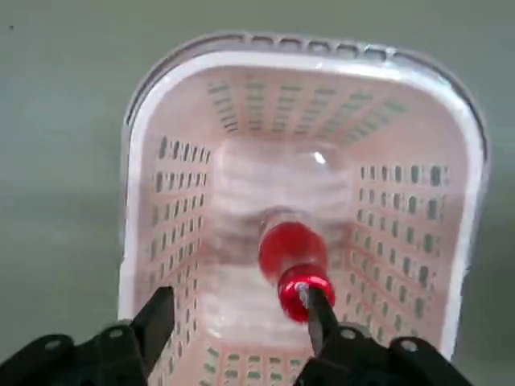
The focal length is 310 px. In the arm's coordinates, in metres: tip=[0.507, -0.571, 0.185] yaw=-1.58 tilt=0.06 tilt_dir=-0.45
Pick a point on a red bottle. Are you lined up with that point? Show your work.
Red bottle: pixel (291, 256)
Where the gripper would land: (250, 231)
Error right in the image ≈ 0.028 m
Error up in the image ≈ 0.014 m (measured parallel to the ground, though from here the point appears below the landing spot)
Image right, in the arm's axes = (cos(yaw), sin(yaw)) = (cos(-1.58), sin(-1.58)) = (-0.009, -1.000)
Image up, in the arm's axes = (-sin(yaw), cos(yaw)) = (1.000, -0.009)
Move = error right × image right + error up × image up = 0.028 × (-0.009, -1.000) + 0.014 × (1.000, -0.009) = (0.014, -0.028) m
Target = tip + move = (0.507, -0.571) + (0.014, -0.028) = (0.521, -0.599) m
Length of the move = √(0.014² + (-0.028)²) = 0.031 m
Lined up (within 0.02 m)? 0.031 ≥ 0.02, so no
